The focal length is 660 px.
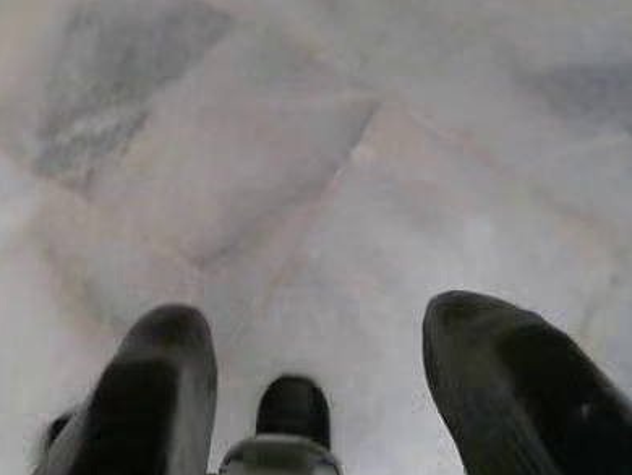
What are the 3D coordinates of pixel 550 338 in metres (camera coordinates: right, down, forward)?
(0.030, 0.013, 0.086)

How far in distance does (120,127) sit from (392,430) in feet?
1.367

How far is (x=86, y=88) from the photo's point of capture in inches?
27.30

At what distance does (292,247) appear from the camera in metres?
0.660

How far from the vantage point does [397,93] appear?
0.677m

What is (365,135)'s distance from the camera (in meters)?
0.673

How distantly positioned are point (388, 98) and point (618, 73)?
0.223 meters

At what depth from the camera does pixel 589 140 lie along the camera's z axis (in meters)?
0.663

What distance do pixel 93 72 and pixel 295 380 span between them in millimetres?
394

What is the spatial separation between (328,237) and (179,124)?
0.198m

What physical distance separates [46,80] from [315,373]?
42.9cm

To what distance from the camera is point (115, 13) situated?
0.705m

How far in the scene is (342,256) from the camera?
2.153 ft

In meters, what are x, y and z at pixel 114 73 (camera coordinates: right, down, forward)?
(-0.219, -0.177, 0.695)

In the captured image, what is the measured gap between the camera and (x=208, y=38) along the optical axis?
69.6 cm

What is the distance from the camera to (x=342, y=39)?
2.258 feet

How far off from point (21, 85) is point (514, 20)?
20.68 inches

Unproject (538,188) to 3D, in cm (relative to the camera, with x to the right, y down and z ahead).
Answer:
(21.5, -4.6, 65.8)
